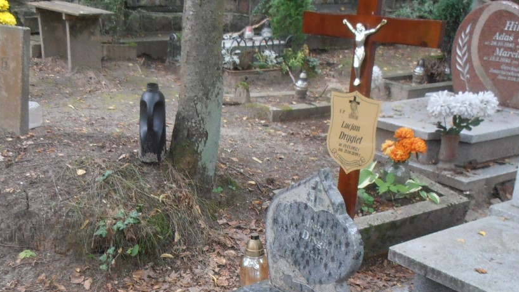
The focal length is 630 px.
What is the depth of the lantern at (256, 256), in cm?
291.7
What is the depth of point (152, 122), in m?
3.19
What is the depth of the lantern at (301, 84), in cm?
472.1
